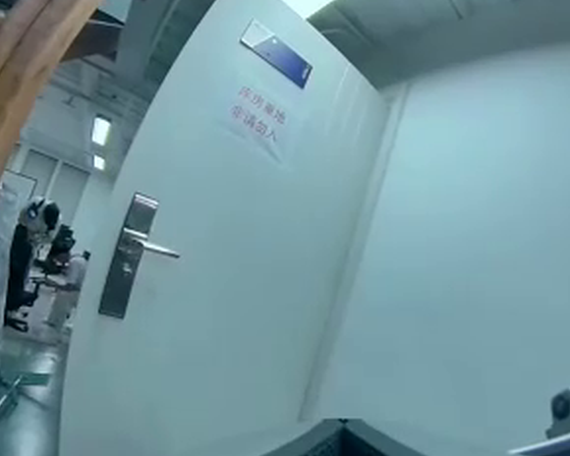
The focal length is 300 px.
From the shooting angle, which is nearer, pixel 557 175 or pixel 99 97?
pixel 557 175

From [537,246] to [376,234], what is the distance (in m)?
0.597

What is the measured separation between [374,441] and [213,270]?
0.872m

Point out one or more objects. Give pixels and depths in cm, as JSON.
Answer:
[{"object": "lock plate", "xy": [120, 280], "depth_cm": 75.8}]

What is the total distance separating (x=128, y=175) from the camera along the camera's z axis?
774 millimetres

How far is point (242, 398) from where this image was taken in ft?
3.142

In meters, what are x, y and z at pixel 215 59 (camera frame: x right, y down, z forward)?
(-0.226, -0.522, 0.889)

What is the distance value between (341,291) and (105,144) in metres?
4.540

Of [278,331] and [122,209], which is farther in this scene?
[278,331]

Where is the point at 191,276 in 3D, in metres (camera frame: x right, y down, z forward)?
(-0.279, 0.138, 0.873)

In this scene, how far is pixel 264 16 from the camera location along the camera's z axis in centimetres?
97.1

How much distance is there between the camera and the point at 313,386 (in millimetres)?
1112

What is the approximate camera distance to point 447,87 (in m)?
1.140

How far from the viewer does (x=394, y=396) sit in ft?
2.800

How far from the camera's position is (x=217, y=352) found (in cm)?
91.1

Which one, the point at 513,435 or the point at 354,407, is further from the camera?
the point at 354,407

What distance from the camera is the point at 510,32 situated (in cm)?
98.5

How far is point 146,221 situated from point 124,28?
6.173 feet
